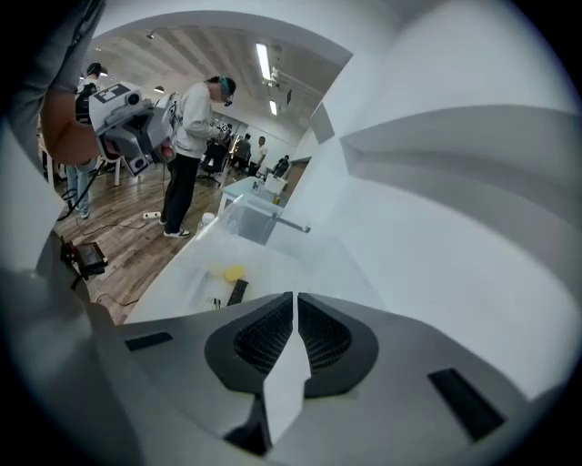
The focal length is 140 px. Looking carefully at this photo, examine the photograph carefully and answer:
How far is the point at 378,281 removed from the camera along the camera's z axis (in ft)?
1.092

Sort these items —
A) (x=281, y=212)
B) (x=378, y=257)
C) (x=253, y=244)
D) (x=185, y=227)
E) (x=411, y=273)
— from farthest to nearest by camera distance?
(x=185, y=227) > (x=253, y=244) > (x=281, y=212) > (x=378, y=257) > (x=411, y=273)

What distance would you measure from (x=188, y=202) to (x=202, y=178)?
2.196 metres

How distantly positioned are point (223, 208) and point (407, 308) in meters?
1.454

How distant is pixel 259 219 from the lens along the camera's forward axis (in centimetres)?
55.3

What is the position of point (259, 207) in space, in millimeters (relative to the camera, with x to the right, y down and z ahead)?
(-124, -87, 499)

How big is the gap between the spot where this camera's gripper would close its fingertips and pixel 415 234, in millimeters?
365

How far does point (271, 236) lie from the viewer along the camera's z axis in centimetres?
62.4

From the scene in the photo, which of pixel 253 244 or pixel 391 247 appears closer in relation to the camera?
pixel 391 247

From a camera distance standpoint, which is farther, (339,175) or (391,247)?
(339,175)

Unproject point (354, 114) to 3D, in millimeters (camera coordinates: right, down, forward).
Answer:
(325, -619, 568)

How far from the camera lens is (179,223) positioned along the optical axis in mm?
1358

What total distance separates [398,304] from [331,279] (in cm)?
28.1

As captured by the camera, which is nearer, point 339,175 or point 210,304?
point 210,304

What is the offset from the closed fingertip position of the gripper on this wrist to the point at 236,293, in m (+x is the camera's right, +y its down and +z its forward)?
(-0.182, 0.159, 0.315)

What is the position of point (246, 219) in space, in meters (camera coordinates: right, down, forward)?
(-0.191, -0.044, 0.552)

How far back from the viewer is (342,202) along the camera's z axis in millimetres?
695

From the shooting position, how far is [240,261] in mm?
567

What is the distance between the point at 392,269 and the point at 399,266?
22mm

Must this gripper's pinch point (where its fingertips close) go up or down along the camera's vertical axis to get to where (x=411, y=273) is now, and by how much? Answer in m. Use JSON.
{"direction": "down", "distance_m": 0.048}

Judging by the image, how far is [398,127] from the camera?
284mm

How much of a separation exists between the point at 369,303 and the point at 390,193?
0.361 metres

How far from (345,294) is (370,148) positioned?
0.642 metres

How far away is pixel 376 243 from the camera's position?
39.4 cm

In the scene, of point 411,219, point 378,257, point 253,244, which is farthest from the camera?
point 253,244

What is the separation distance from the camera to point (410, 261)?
10.63 inches

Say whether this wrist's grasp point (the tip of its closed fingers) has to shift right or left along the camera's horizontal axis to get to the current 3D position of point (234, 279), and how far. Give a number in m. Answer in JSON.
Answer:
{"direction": "left", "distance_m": 0.212}
